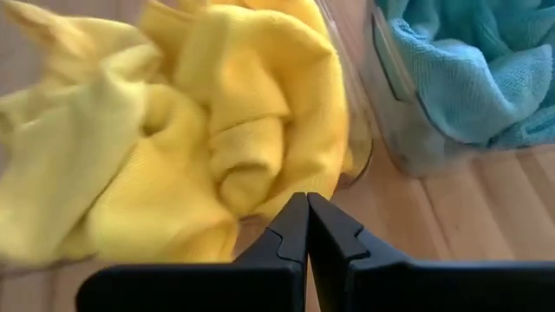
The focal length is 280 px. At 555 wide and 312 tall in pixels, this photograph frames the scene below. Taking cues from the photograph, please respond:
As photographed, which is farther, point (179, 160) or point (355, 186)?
point (355, 186)

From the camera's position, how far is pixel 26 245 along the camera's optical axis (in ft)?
0.55

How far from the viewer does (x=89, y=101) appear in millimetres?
164

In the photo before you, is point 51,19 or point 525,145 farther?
point 51,19

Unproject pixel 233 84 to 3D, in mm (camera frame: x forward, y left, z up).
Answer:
(158, 27, 41)

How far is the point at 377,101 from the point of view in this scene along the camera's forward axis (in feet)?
0.92

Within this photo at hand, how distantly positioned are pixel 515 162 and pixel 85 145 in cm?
33.7

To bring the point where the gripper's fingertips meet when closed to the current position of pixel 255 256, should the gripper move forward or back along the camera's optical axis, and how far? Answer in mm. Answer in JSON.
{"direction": "back", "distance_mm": 49}

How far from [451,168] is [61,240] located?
305 mm

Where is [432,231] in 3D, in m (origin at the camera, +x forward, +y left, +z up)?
(0.242, -0.130, -0.065)

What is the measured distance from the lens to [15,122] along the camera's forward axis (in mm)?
195

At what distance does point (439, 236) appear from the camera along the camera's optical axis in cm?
24.0

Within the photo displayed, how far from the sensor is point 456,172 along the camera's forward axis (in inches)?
10.00

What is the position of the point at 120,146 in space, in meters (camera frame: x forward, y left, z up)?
(0.165, 0.095, 0.007)

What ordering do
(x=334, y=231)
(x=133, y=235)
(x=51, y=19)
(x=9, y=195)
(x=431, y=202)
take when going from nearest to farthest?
1. (x=334, y=231)
2. (x=133, y=235)
3. (x=9, y=195)
4. (x=51, y=19)
5. (x=431, y=202)

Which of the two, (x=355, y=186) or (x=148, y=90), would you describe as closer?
(x=148, y=90)

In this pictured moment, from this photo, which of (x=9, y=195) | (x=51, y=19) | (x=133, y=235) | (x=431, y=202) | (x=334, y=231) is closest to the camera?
(x=334, y=231)

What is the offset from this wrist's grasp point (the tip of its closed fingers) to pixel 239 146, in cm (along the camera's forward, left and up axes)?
(4.7, 3.3, 2.4)

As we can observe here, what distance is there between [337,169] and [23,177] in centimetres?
18.7

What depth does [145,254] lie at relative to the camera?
0.15 metres

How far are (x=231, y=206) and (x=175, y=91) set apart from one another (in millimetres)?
84

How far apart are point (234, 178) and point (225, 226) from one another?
3.0cm

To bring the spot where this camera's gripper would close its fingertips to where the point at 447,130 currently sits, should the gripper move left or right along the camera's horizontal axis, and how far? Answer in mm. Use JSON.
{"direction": "right", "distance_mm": 88}

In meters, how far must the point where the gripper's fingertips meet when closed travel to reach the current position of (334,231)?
0.04

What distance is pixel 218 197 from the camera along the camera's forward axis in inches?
6.60

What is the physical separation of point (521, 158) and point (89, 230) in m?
0.34

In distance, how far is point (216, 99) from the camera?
163 millimetres
